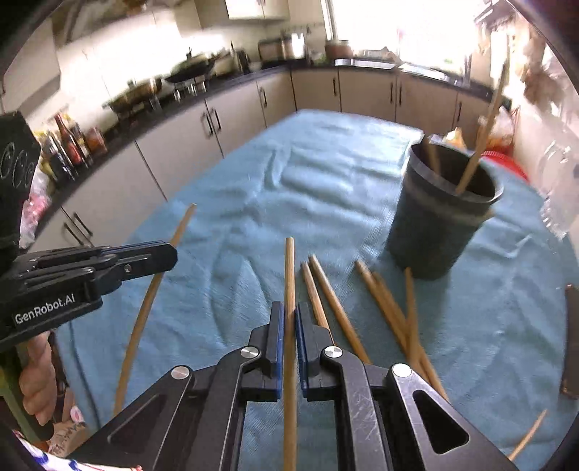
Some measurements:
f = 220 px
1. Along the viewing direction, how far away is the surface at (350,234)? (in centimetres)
Roughly 21.8 centimetres
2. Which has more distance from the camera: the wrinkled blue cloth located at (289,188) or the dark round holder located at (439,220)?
The wrinkled blue cloth
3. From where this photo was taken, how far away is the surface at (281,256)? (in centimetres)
Roughly 21.3 centimetres
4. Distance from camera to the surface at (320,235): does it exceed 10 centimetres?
Yes
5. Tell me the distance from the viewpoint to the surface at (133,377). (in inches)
Roughly 5.8 inches
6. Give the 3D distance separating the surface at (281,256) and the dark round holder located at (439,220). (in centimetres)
Roughly 14.3 centimetres
